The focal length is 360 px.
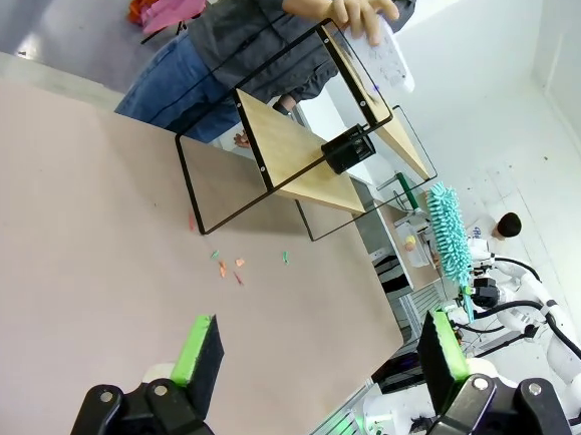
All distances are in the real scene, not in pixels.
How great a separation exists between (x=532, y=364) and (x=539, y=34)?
2.56 metres

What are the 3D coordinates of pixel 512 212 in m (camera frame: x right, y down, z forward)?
(1.642, -0.046, 2.347)

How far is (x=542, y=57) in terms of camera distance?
216.0cm

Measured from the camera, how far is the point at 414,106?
2.44m

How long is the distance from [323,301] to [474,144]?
242.3cm

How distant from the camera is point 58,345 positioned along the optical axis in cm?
32.6

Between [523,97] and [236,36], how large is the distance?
9.109ft

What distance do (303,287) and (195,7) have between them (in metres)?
1.64

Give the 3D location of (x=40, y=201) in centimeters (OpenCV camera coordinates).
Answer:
(-32.3, -2.3, 39.2)

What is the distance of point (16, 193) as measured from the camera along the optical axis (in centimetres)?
36.4

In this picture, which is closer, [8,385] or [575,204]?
[8,385]

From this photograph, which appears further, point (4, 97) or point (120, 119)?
point (120, 119)

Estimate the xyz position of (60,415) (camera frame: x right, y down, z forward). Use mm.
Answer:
(-240, 200, 282)

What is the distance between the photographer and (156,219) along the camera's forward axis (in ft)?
1.84

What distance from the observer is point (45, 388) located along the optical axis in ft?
0.93

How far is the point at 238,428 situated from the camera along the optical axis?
47.0cm

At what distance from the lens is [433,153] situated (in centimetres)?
285.5

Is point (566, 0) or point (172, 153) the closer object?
point (172, 153)

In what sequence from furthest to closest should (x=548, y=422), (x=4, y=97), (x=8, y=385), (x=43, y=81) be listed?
(x=43, y=81), (x=4, y=97), (x=8, y=385), (x=548, y=422)

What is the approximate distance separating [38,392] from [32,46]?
1.50 meters

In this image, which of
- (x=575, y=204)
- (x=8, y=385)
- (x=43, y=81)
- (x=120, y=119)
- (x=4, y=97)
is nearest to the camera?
(x=8, y=385)

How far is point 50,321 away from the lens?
332 millimetres

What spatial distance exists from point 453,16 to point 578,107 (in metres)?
1.23
